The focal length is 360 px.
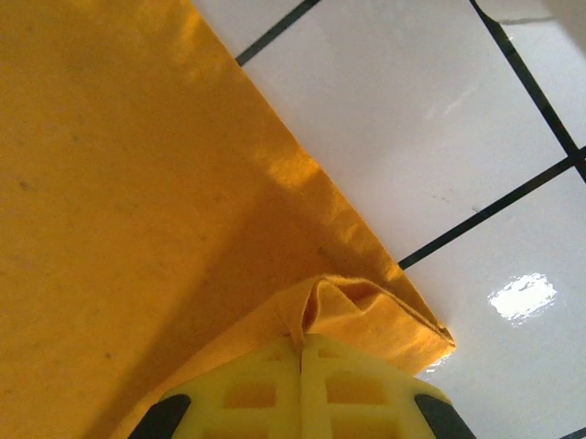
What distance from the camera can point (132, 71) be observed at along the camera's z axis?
14.0cm

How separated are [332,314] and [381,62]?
0.296ft

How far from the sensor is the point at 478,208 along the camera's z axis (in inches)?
5.30

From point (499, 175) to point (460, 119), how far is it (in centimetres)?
2.5

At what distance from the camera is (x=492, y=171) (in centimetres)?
13.1

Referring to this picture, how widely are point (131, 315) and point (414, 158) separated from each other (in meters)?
0.14

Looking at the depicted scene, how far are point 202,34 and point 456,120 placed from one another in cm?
9.8

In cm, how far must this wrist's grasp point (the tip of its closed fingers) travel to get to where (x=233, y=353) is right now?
6.0

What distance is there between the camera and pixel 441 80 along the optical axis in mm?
127

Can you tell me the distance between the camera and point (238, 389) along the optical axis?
7.1 cm

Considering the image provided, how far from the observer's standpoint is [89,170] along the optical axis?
0.15 metres

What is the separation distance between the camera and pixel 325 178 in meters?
0.14

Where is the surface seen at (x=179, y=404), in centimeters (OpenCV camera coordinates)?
(-1.9, 3.1, 6.1)

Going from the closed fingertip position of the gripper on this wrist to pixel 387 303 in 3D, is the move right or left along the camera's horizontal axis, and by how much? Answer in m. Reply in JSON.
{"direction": "right", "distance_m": 0.032}

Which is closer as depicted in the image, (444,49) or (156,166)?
(444,49)

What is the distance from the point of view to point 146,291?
0.16m

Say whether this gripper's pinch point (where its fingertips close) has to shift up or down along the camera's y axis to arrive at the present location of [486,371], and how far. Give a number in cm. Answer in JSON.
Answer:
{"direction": "down", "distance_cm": 2.6}

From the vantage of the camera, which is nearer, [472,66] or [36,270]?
[472,66]

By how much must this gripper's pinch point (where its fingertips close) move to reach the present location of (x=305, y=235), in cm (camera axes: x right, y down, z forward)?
(0.3, -3.0, 5.1)

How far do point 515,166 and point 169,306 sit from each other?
0.15 meters

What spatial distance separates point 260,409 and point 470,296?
0.11 metres

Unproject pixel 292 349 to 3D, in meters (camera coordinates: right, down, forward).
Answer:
(0.000, 0.029, 0.082)

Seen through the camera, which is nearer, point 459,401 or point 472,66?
point 472,66

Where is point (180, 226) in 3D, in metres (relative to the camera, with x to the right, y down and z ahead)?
(-0.046, 0.001, 0.150)

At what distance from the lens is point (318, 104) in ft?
0.44
